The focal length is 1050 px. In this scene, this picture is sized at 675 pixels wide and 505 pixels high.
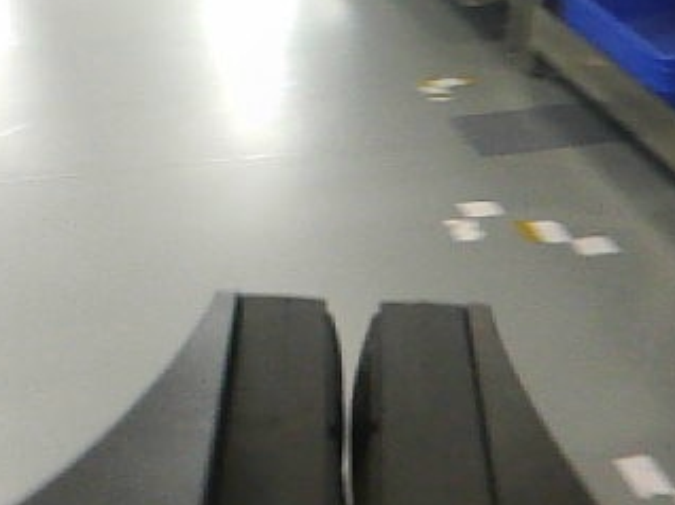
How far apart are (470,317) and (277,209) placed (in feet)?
5.904

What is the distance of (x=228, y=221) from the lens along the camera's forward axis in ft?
6.131

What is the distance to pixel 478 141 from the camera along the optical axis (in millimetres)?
2152

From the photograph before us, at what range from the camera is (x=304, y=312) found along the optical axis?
0.379 feet

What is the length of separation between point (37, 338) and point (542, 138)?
43.89 inches

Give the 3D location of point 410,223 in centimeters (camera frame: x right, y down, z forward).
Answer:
(13.2, -5.2, 189.7)

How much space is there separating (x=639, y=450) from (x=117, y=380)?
0.736 metres

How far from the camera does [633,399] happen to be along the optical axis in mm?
1565

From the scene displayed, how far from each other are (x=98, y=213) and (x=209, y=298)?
309mm

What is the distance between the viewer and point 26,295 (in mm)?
1670

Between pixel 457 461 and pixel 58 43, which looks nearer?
pixel 457 461

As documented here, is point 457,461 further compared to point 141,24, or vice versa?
point 141,24

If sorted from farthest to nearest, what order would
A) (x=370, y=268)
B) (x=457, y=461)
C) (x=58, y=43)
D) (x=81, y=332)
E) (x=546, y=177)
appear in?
1. (x=58, y=43)
2. (x=546, y=177)
3. (x=370, y=268)
4. (x=81, y=332)
5. (x=457, y=461)

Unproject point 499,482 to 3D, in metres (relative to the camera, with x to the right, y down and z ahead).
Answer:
(0.014, 0.019, 0.090)

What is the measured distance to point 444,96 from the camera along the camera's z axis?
230.5cm

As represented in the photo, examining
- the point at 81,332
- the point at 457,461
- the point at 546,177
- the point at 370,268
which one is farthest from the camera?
the point at 546,177

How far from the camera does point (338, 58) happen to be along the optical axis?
2427 millimetres

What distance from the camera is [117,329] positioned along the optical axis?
1618 millimetres

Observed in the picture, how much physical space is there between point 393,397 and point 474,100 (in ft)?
7.351

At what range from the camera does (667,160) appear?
6.452 feet

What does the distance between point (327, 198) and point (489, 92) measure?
0.592 m

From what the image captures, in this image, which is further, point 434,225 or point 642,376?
point 434,225

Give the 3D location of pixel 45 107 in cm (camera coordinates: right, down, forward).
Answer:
(-60.9, -30.3, 216.1)
